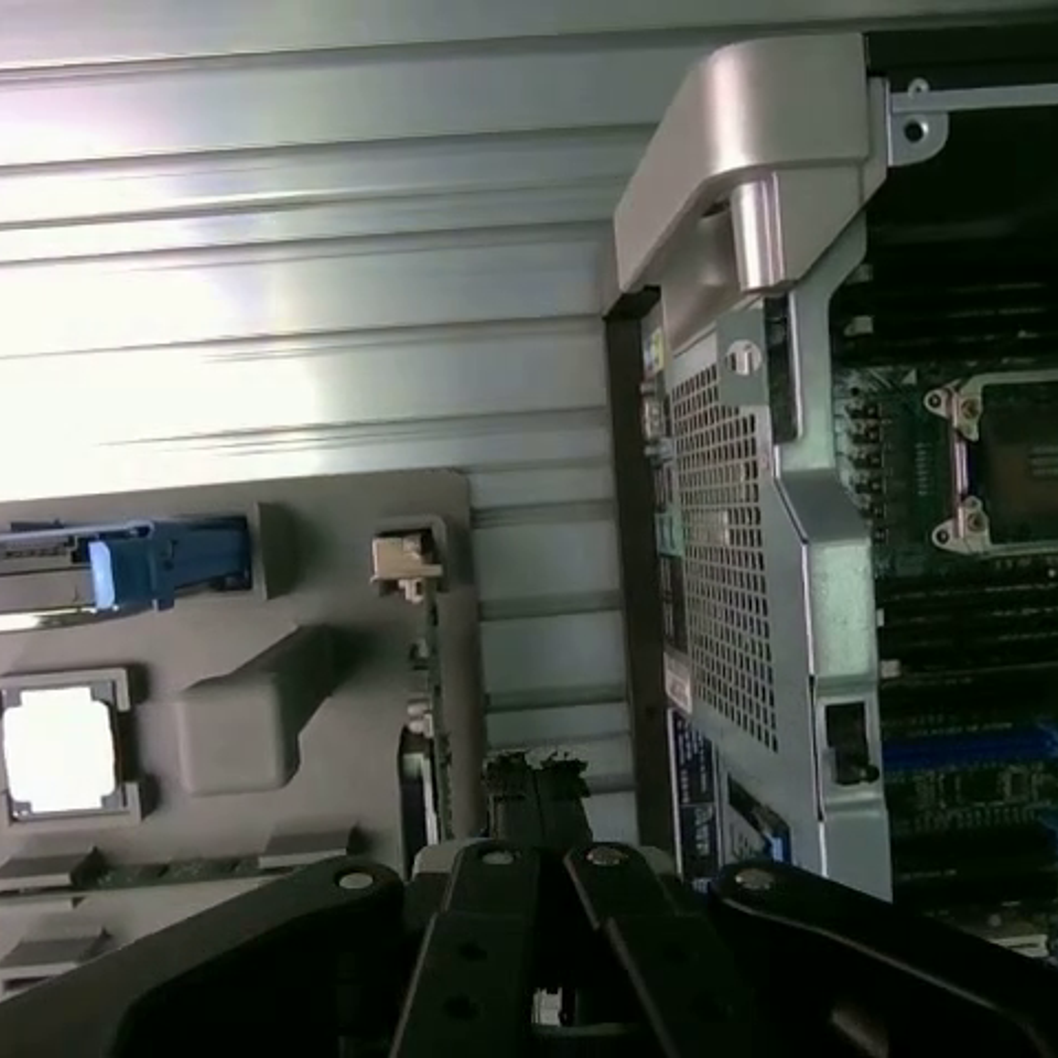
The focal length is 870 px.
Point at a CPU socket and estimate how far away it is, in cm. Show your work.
Position in the image: (1052, 446)
Endpoints: (1040, 370), (1049, 551)
Size in pixels = √((1049 − 1040)² + (551 − 370)²) = 181 px
Physical size ≈ 7.5 cm
Distance from the camera = focal length × physical size ÷ size in pixels = 870 × 7.5 ÷ 181 = 36.0 cm
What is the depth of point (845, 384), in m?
0.353
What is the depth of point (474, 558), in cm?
37.2
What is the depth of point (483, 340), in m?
0.368
